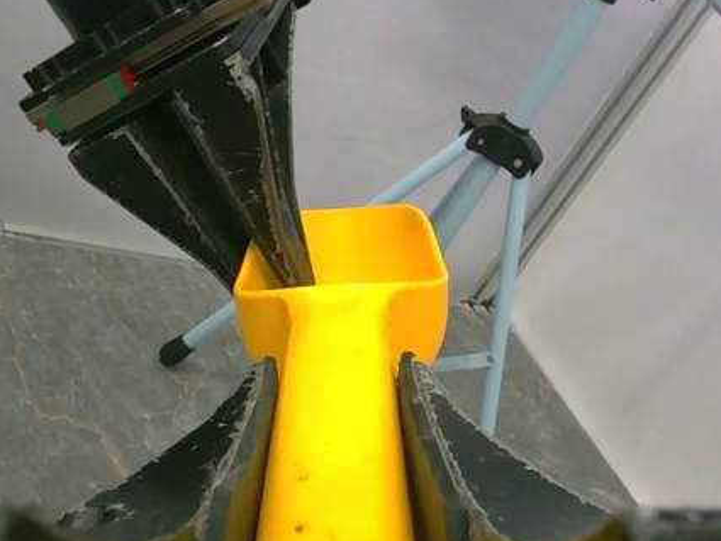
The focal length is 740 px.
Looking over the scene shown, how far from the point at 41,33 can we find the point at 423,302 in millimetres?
566

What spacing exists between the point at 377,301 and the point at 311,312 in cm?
1.5

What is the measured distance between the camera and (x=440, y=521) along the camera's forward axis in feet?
0.263

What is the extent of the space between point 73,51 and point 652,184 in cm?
79.0

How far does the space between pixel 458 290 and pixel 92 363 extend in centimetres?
58.0

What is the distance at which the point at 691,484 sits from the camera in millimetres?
761

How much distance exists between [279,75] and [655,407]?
0.696 metres

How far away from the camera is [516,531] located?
0.068 m

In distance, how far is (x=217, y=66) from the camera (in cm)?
19.6

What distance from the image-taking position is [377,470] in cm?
10.9

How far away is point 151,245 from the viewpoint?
741 mm

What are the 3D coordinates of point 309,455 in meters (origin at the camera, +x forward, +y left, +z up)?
(0.112, 0.008, -0.028)

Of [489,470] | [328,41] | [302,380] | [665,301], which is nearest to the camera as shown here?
[489,470]

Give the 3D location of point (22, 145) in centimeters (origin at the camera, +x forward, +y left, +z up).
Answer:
(67.6, 31.3, 11.6)

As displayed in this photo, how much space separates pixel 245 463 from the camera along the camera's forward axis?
9.4cm

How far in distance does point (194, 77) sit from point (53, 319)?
0.449 metres

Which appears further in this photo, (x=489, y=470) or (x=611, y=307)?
(x=611, y=307)

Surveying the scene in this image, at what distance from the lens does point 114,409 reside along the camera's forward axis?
1.778 feet

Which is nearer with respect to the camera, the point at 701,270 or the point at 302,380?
the point at 302,380

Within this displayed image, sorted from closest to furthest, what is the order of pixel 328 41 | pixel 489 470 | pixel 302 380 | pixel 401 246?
pixel 489 470, pixel 302 380, pixel 401 246, pixel 328 41

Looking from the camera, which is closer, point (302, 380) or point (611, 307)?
point (302, 380)

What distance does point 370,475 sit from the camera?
0.108 m

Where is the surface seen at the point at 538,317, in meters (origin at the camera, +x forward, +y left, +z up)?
(0.973, -0.236, -0.063)
